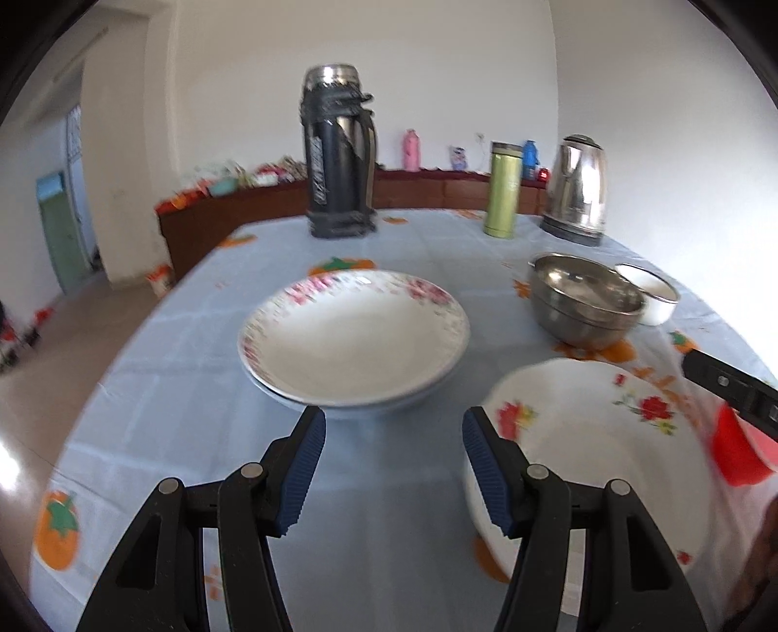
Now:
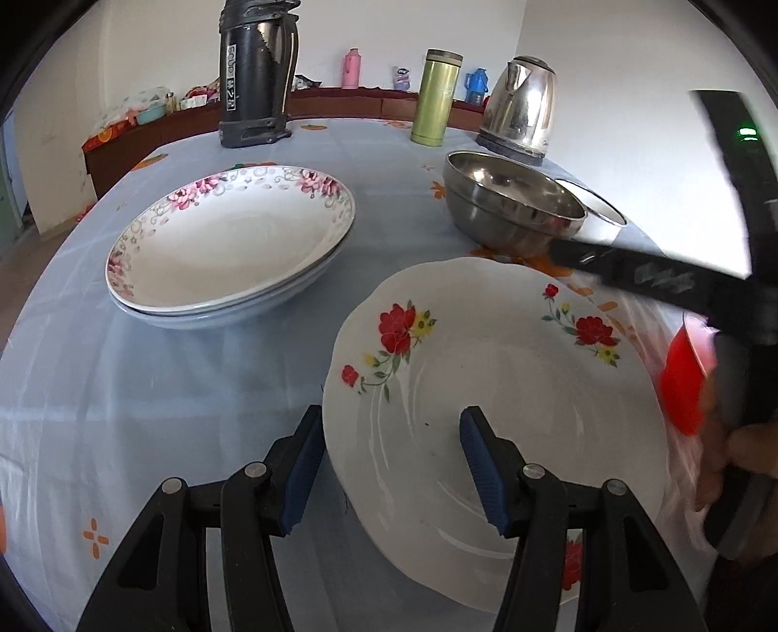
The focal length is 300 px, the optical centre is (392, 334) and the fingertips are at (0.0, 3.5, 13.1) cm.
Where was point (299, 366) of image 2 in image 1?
[430, 453]
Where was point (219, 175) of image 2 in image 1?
[331, 275]
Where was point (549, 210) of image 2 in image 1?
[617, 308]
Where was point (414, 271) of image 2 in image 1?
[519, 376]
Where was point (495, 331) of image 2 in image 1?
[580, 417]
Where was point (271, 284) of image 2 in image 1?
[408, 389]
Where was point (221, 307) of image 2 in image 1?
[365, 405]
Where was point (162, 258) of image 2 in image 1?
[290, 349]
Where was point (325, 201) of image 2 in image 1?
[434, 308]
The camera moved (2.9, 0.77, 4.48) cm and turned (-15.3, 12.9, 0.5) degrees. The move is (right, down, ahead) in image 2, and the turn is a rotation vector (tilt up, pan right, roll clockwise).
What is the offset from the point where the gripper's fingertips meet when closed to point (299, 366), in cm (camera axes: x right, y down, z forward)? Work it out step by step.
In image 1: (430, 453)
Lens distortion: too large to triangulate
Estimated depth ≈ 14.2 cm
Right of the camera ≈ -4.6 cm
Down from the camera ≈ 1.6 cm
From the fingertips = (right, down, depth) - fingertips = (-4.6, 1.6, 14.2) - (0.0, 3.5, 13.1) = (-4.6, -1.9, 1.1) cm
Between the fingers? no
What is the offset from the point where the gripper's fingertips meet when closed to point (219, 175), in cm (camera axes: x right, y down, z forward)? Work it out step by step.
In image 1: (331, 275)
Lens distortion: too large to triangulate
Estimated depth ≈ 19.9 cm
Right of the camera ≈ -14.8 cm
Down from the camera ≈ -13.7 cm
From the fingertips = (right, down, depth) - fingertips = (-14.8, -13.7, 19.9) - (0.0, 3.5, 13.1) = (-14.8, -17.2, 6.8) cm
Between the fingers? no
